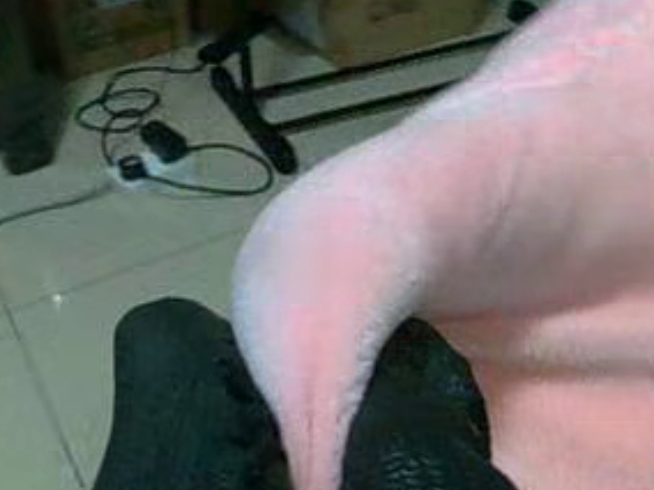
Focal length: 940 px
From the viewpoint of this photo, point (583,288) is 11.1 cm away.
The depth of point (362,417) is 7.0 cm.
Between point (526,408) and point (1,332), the one closer to the camera is point (526,408).
In camera coordinates, point (563,134) has a depth of 11.2 cm.
The estimated depth of point (47,396) from the camera is 118.7 cm.
Straight-line distance, point (583,288) to point (362,417): 4.9 cm.
